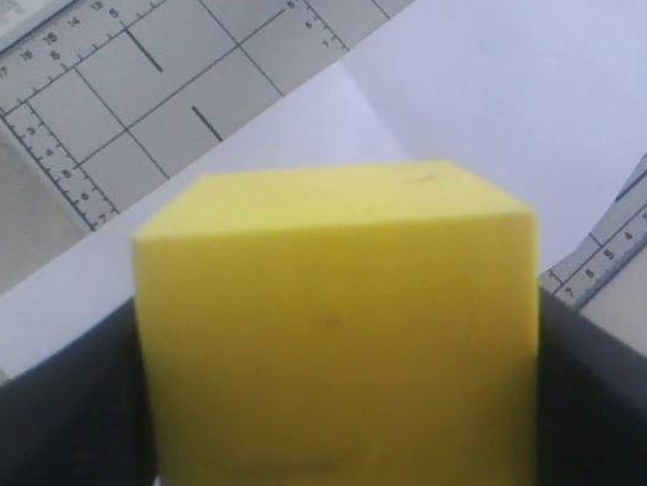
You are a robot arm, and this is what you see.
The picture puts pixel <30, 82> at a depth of 209 mm.
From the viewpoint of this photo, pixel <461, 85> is 218 mm away.
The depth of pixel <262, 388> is 82 mm.
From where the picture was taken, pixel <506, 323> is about 96 mm away.
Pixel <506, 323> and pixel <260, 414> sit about 44 mm from each other.
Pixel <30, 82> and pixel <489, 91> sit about 168 mm from each other.
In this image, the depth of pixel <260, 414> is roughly 74 mm.
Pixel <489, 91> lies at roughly 218 mm from the camera.
